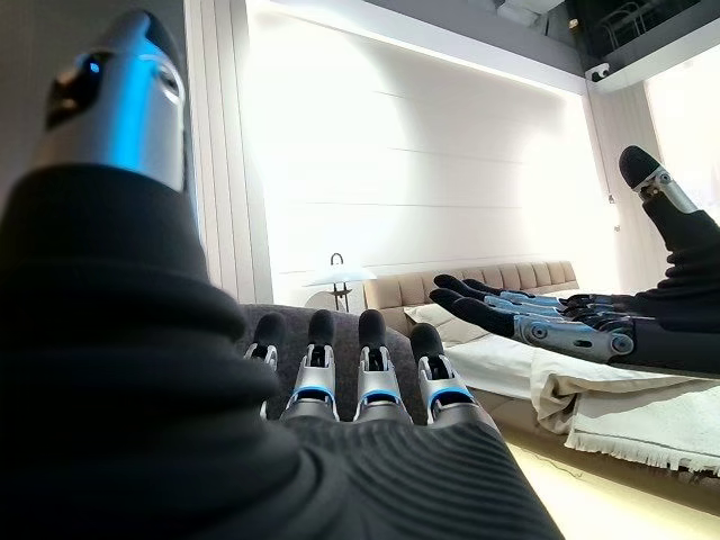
Operator: In three-dimensional space, how far apart are the white throw at <629, 406> and pixel <226, 51>?
Robot: 2.20 m.
Operator: Based on this photo, what's the distance between pixel <393, 262> and the lamp at <338, 276>?
Robot: 0.42 m.
Operator: Depth estimate for the white throw at <629, 406>, please.
Robot: 1.00 m.
Operator: Camera-to-lamp at <338, 276> range?
Robot: 1.97 m.
Operator: what depth is pixel <570, 420> at
Robot: 1.10 m.
Operator: camera to pixel <208, 87> distance pls
Robot: 1.78 m.
Operator: Could you check which is nearer to the camera, pixel <630, 423> or pixel <242, 55>?
Robot: Pixel <630, 423>.
Operator: At what distance from the camera does pixel <325, 287> appear?
Robot: 1.94 m.
